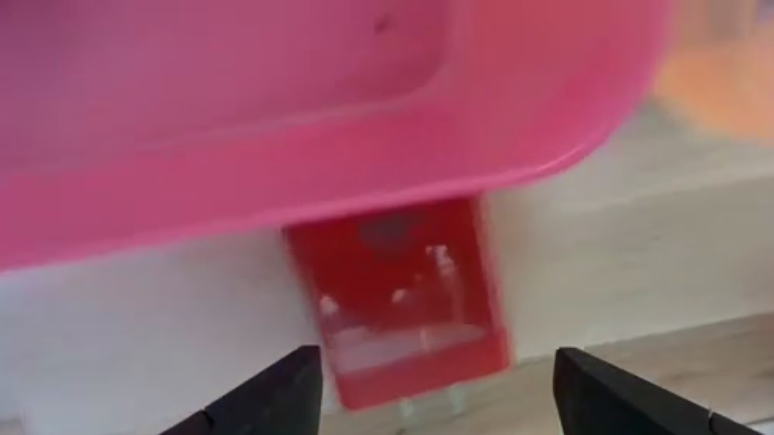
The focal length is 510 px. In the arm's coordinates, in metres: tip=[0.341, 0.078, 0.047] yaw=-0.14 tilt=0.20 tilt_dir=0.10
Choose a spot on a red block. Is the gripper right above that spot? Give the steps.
Red block: at (401, 297)
Where the gripper would land: (420, 350)
Offset right in the picture: about -0.005 m
Offset up in the picture: about 0.014 m
Picture right, in the arm's axes = (cos(yaw), sin(yaw)) = (cos(-0.14), sin(-0.14)) = (0.990, -0.140)
Picture up, in the arm's axes = (-sin(yaw), cos(yaw)) = (0.140, 0.990)
Move = offset right * picture right + offset up * picture up = -0.005 * (0.990, -0.140) + 0.014 * (0.140, 0.990) = (-0.003, 0.015) m
Target = tip + move = (0.341, 0.078) + (-0.003, 0.015) = (0.338, 0.093) m
Length of the move = sqrt((-0.003)^2 + 0.015^2) = 0.015 m
Lined up (within 0.02 m)? 0.015 < 0.02, so yes
